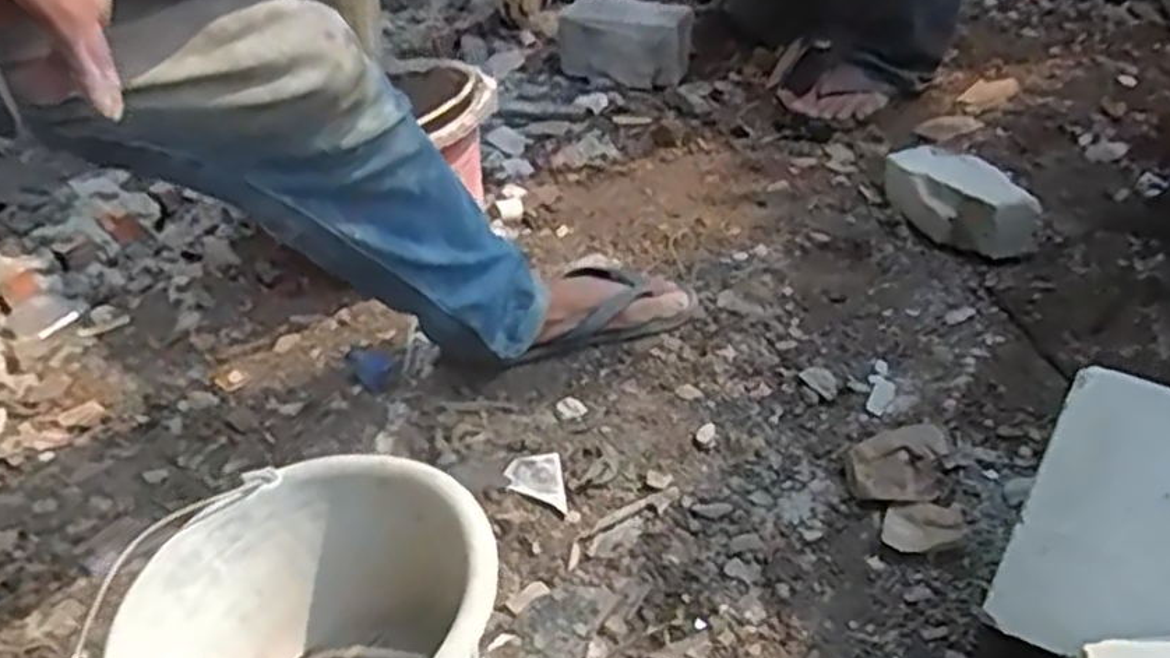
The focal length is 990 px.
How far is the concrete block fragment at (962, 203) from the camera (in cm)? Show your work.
Endpoints: (883, 180), (1042, 225)
Actual span ≈ 20.4 cm
Span in the image = √((1042 − 883)² + (225 − 180)²) = 165 px
Distance from the camera = focal length × actual span / span in the image = 990 × 20.4 / 165 = 122.4 cm
